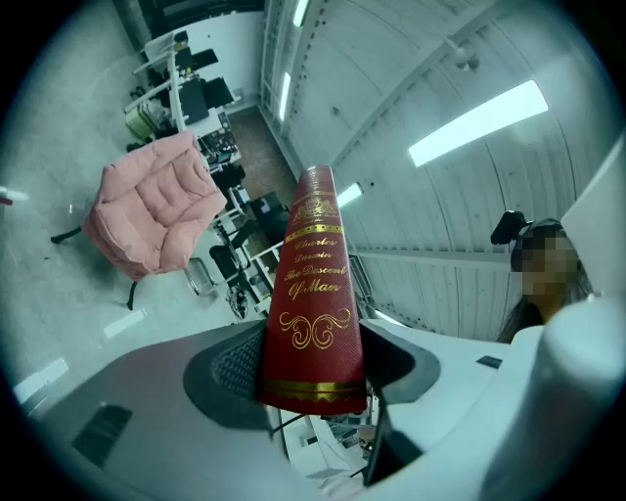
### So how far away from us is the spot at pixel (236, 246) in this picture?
175.5 cm

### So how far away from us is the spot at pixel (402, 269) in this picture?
258.0 cm

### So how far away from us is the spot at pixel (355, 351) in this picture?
6.4 cm

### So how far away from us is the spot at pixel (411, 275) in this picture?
243.2 cm

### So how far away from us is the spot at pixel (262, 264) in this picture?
339.0 cm

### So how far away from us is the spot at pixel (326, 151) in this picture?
285.0 cm

